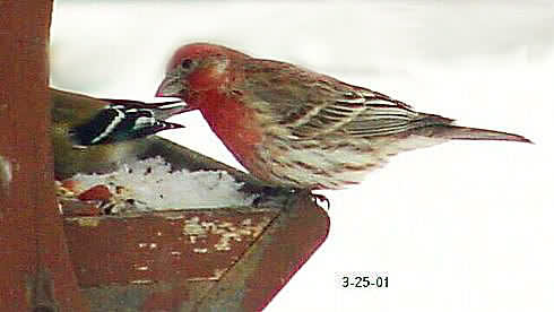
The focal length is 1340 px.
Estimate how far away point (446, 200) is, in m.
0.483
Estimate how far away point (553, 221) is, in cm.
48.3
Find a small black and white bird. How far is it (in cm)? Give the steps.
Pixel: (103, 130)
Endpoints: (52, 140), (185, 106)
Apparent span = sqrt((185 - 52)^2 + (140 - 106)^2) = 137 px
Real span: about 5.0 cm
Distance = focal length * real span / apparent span = 1340 * 5.0 / 137 = 48.9 cm
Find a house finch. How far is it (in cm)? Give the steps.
Pixel: (302, 118)
Endpoints: (159, 87), (529, 141)
Apparent span = sqrt((529 - 159)^2 + (141 - 87)^2) = 374 px
Real span: about 13.6 cm
Distance = focal length * real span / apparent span = 1340 * 13.6 / 374 = 48.7 cm
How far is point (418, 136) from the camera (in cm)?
48.7
